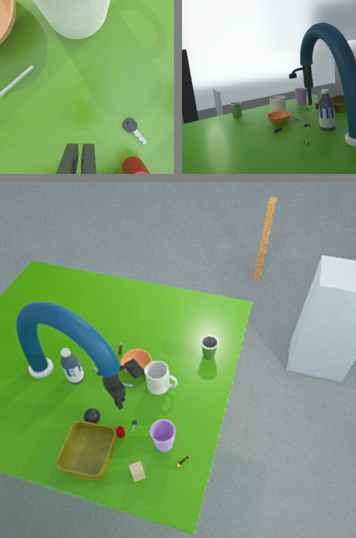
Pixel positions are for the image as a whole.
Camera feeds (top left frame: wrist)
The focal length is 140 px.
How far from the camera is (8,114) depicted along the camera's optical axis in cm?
19.8

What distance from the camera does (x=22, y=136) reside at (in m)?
0.200

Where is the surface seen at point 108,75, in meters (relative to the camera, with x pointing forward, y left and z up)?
(0.193, -0.030, 0.017)

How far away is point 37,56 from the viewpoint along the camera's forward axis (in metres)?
0.193

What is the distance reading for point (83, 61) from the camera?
7.57 inches

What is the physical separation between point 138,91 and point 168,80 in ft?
0.140

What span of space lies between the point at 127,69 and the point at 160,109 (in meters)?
0.074

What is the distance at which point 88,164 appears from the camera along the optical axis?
0.372 feet

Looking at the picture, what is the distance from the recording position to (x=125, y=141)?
0.198 m

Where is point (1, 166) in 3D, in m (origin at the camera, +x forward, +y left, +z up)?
(0.203, 0.124, -0.116)

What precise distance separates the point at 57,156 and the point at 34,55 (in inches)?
5.78

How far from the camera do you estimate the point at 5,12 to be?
0.186 meters

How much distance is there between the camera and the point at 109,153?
0.199 m

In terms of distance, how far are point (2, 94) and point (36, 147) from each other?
0.293ft
